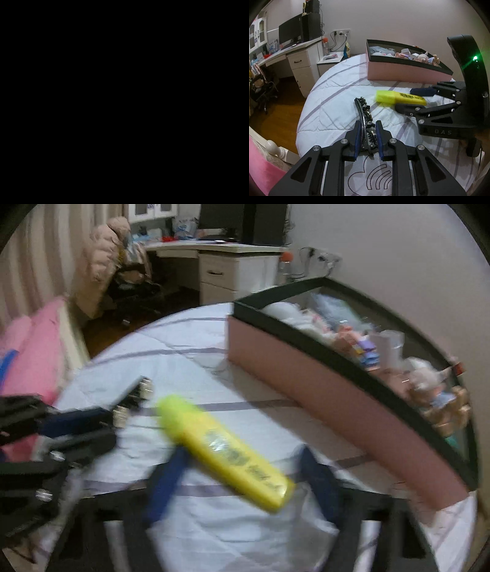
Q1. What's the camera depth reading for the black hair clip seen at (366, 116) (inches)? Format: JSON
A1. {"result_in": 5.1}

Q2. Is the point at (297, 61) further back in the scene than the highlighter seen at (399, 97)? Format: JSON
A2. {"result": true}

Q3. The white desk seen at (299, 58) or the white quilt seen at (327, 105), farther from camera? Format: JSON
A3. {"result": "white desk"}

